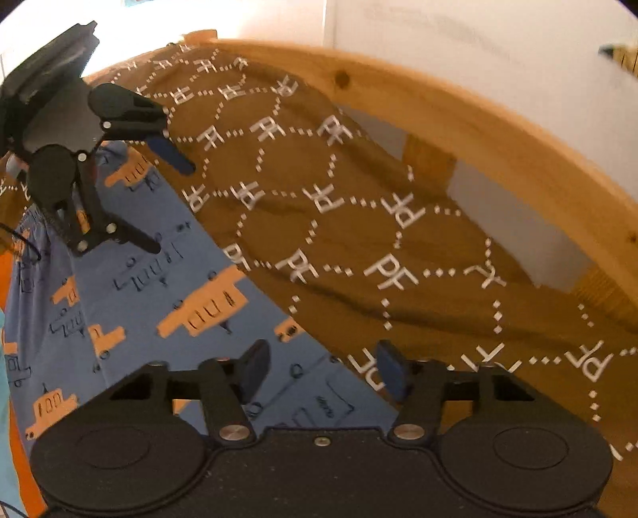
[request] Based on this photo, what's the distance between point (x=277, y=239) and the wooden bed rail @ (x=479, y=132)? Roughly is fine.
[reply] 183 mm
[request] Based on this photo, what's the distance between the pants @ (x=152, y=287) and point (x=373, y=156)? Roughly is fine.
[reply] 234 mm
[request] Based on this photo, what's the distance between point (x=289, y=373) and point (x=426, y=316)? Roughly is fine.
[reply] 97 mm
